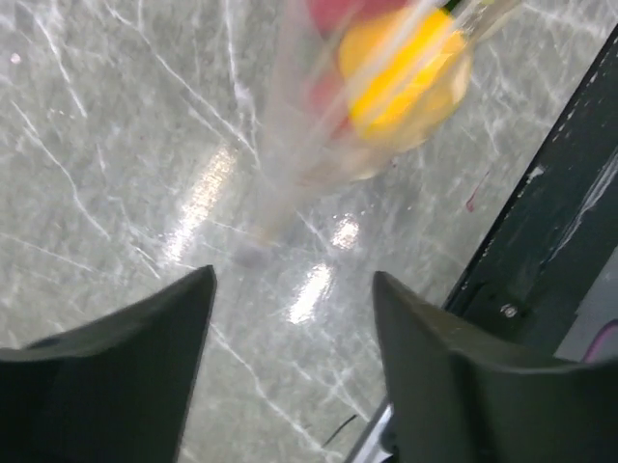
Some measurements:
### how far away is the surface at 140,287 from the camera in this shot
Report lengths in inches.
Roughly 13.4 in

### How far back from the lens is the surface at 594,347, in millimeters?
Roughly 389 mm

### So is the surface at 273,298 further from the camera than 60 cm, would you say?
No

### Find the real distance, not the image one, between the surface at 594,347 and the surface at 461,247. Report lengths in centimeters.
Roughly 18.6 cm

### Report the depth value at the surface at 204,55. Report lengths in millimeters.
Roughly 313 mm

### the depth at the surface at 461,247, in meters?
Roughly 0.363 m

